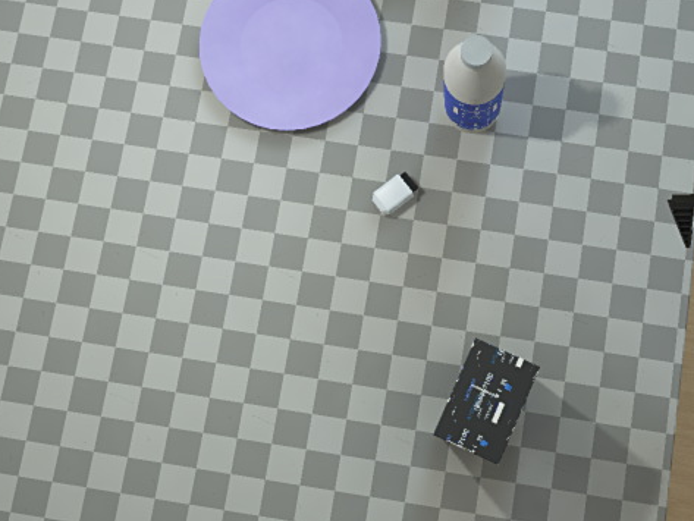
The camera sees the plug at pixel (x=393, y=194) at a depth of 107.2 cm.
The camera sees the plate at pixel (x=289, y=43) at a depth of 112.6 cm.
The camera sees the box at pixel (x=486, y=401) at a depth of 89.4 cm.
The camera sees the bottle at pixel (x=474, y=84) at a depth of 95.2 cm.
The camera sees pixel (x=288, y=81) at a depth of 111.9 cm.
